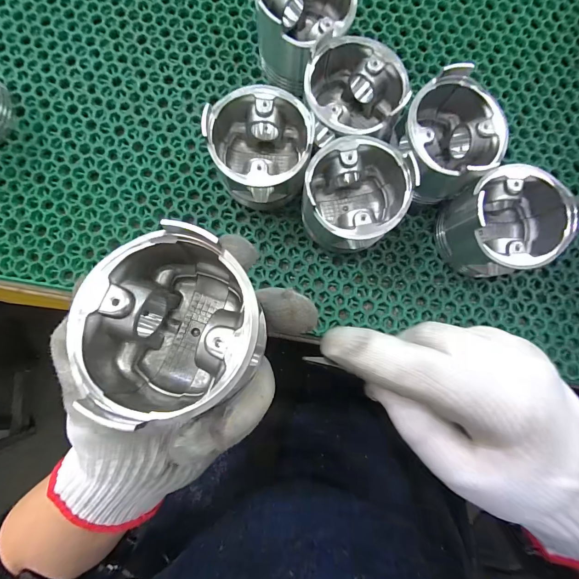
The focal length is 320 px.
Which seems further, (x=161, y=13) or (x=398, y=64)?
(x=161, y=13)

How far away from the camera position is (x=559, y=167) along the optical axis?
0.268 metres

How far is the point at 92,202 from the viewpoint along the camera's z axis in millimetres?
256

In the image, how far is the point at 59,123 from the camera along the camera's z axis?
26.1cm

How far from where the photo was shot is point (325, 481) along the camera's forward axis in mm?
279

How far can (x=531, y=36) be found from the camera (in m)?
0.280

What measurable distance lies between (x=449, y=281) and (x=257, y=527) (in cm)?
23.1

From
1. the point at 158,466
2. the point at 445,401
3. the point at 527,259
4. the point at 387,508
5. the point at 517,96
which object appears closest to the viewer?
the point at 445,401

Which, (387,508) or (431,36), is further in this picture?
(431,36)

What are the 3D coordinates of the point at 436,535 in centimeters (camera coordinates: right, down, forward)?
(10.1, 16.8, 21.5)

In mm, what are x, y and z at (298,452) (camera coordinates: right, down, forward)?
(8, 158, 305)

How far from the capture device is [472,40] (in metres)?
0.279

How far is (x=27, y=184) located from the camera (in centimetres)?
25.5

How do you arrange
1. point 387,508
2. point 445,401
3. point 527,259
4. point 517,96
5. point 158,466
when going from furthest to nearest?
point 517,96 → point 387,508 → point 527,259 → point 158,466 → point 445,401

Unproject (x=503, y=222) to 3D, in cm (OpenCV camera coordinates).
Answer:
(16.9, -5.3, 25.4)

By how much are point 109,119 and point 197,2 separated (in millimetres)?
127

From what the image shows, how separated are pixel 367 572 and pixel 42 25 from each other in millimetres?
461

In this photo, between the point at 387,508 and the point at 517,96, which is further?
the point at 517,96

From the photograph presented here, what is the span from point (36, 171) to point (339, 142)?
9.48 inches

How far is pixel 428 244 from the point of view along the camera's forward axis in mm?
261

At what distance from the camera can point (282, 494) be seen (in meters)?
0.258

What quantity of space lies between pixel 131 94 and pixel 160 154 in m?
0.057

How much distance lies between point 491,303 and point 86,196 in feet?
1.105
